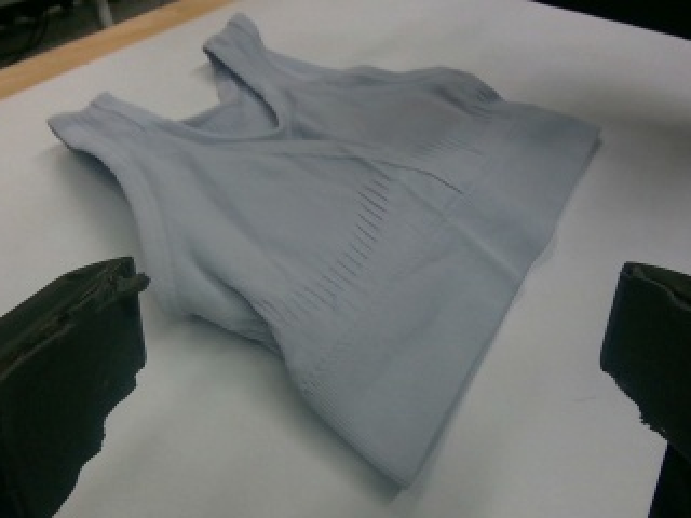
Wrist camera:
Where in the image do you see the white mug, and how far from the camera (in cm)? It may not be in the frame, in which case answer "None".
None
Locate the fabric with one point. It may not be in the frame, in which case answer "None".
(x=357, y=253)
